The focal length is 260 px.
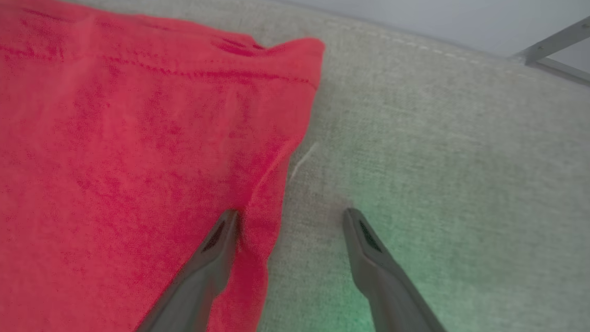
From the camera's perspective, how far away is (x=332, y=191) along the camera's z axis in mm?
135

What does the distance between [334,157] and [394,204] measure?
0.131ft

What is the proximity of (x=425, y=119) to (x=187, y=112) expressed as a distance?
0.128m

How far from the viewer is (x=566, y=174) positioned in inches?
5.72

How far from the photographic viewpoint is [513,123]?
0.486ft

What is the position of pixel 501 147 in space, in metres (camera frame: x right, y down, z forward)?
(0.116, -0.010, 0.145)

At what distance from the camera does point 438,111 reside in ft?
0.478

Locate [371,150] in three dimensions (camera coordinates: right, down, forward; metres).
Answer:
(0.041, -0.008, 0.140)

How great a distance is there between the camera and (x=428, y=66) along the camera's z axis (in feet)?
0.491

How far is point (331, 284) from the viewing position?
5.02 inches

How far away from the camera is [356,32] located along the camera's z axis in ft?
0.493

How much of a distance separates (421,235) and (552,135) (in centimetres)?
10.0

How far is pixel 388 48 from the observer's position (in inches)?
5.88

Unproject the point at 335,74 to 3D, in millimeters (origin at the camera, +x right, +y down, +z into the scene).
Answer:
(23, -51, 145)

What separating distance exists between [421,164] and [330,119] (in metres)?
0.055

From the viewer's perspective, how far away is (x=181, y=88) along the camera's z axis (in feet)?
0.402

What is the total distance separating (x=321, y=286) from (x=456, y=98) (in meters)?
0.128

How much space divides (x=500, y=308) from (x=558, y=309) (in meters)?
0.036
